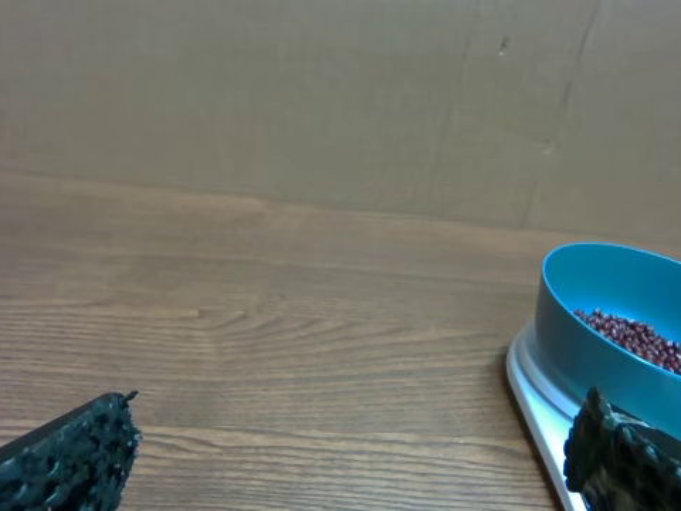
Say the depth of the spot at pixel (71, 57). No need to be exact. Answer in a sentence. -> The spot at pixel (71, 57) has a depth from the camera of 52 centimeters.
Looking at this photo, what's the depth of the spot at pixel (321, 410)? No need to be exact. Answer in a sentence. -> The distance from the camera to the spot at pixel (321, 410) comes out to 31 centimeters.
Looking at this photo, what's the depth of the spot at pixel (624, 114)? No need to be exact. Answer in a sentence. -> The z-distance from the camera to the spot at pixel (624, 114) is 58 centimeters.
Check if the spot at pixel (429, 359) is closer to camera than the spot at pixel (146, 44). True or false? -> True
